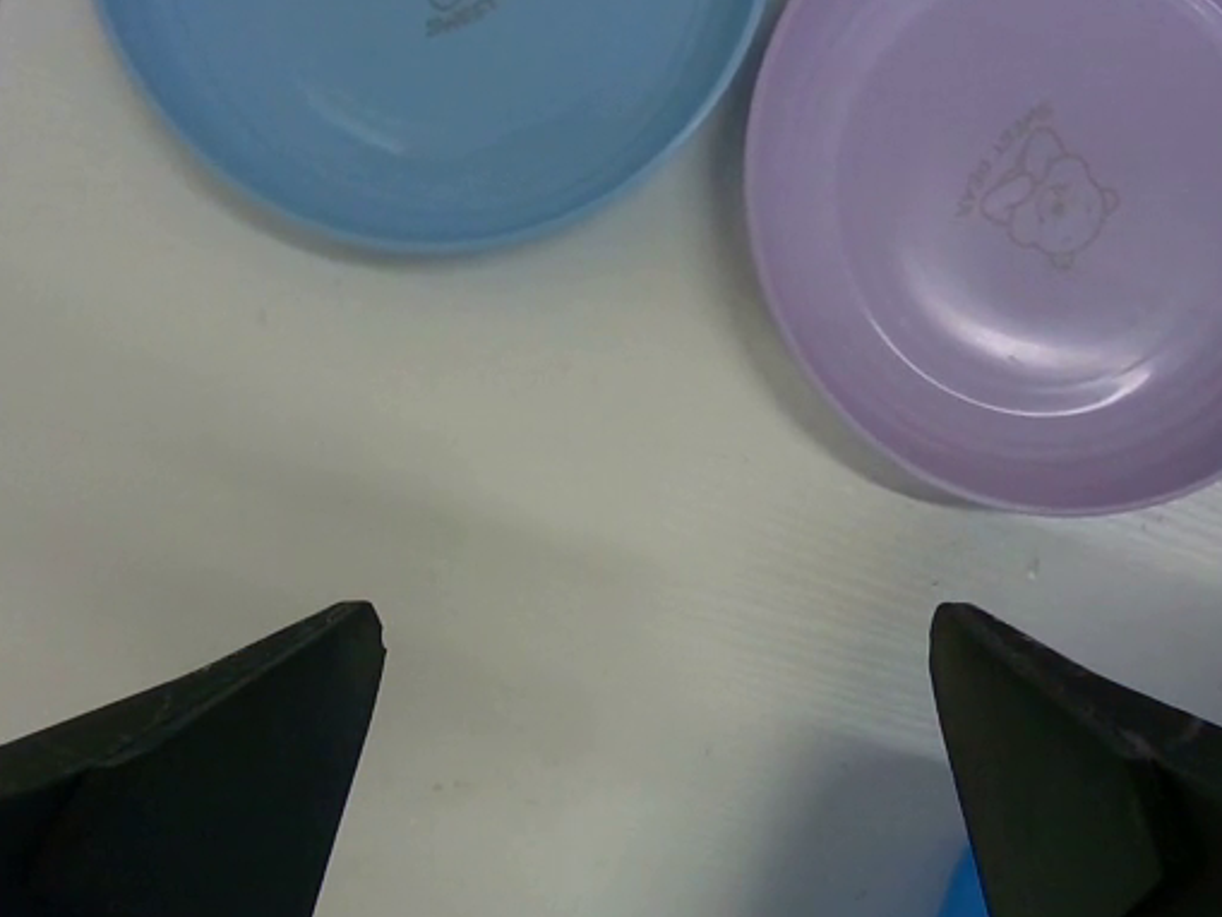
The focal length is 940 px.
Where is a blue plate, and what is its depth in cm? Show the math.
Location: (414, 90)
Opposite edges: (147, 92), (721, 92)
Size in the image = 721 - 147 = 574 px
Real size: about 16.4 cm
Distance from the camera = focal length * real size / size in the image = 940 * 16.4 / 574 = 26.9 cm
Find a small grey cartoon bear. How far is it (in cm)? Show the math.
Location: (1047, 202)
Opposite edges: (1013, 169), (1093, 241)
Size in the image = sqrt((1093 - 1013)^2 + (241 - 169)^2) = 108 px
Real size: about 3.4 cm
Distance from the camera = focal length * real size / size in the image = 940 * 3.4 / 108 = 29.6 cm
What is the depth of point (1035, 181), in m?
0.294
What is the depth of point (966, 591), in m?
0.310
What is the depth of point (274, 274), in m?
0.295
